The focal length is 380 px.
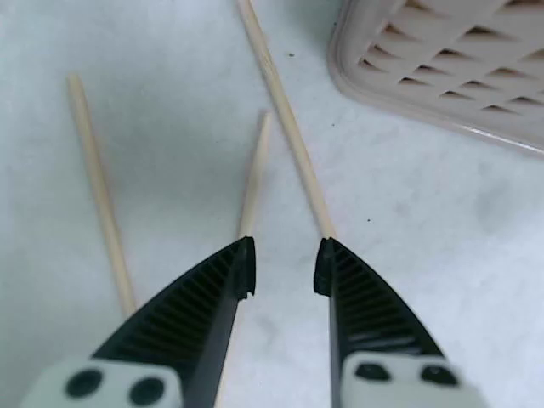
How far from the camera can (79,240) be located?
0.175 meters

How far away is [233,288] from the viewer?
0.382ft

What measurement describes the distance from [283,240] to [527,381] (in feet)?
0.429

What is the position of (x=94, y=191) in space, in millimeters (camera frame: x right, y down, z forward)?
(-84, -6, 174)

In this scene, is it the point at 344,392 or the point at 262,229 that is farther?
the point at 262,229

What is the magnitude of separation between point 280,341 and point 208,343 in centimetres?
9.4

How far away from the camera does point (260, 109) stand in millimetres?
175

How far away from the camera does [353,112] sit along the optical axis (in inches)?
6.90

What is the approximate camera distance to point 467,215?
0.577ft

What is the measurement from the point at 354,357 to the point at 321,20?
0.491ft

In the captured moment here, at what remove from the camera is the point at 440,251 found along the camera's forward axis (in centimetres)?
17.6

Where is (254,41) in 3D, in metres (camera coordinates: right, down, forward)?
(-0.011, -0.074, 0.174)

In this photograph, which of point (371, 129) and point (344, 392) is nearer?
point (344, 392)

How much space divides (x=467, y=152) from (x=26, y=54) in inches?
8.08

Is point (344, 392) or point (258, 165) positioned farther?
point (258, 165)

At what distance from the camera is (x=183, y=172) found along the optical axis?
175 mm

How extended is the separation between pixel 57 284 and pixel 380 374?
0.512ft

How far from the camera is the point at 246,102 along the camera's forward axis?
0.574ft

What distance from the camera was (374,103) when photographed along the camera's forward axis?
0.173 metres

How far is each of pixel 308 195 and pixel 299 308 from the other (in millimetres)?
53

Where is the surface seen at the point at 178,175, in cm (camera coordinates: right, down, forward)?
(-4.6, -1.3, 17.5)
